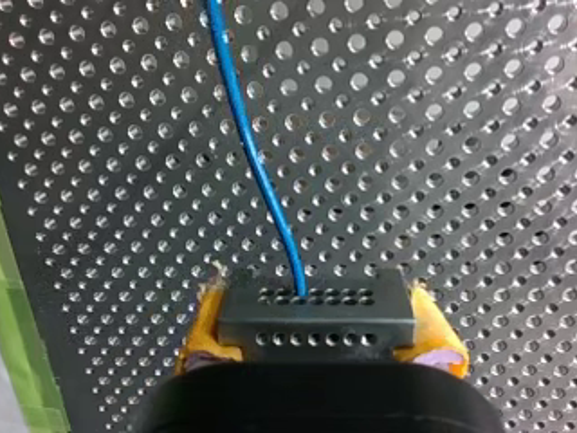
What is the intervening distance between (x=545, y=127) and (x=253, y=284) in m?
0.232

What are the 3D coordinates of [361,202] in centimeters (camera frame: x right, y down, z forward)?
(4.5, -0.8, 33.1)

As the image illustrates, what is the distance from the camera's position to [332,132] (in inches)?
12.44

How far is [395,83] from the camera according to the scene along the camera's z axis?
0.298 metres

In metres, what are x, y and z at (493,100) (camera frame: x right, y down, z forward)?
(0.110, -0.063, 0.291)

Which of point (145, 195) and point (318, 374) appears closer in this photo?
point (318, 374)

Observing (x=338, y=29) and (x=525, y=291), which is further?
(x=525, y=291)

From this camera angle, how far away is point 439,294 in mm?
351

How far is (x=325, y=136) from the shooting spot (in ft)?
1.043

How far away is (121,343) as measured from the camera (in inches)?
16.51

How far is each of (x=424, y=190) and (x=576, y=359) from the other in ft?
0.516

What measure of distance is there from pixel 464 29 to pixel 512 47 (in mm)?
27

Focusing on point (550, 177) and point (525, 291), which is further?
point (525, 291)

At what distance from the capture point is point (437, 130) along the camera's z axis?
0.304 metres

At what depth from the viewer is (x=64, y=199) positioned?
1.225 feet

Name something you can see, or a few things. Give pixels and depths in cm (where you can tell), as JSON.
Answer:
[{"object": "black connector", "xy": [316, 313], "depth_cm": 11.3}, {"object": "blue cable", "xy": [256, 163]}]

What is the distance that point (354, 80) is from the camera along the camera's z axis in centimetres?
30.1

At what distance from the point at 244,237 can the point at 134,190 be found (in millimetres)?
77
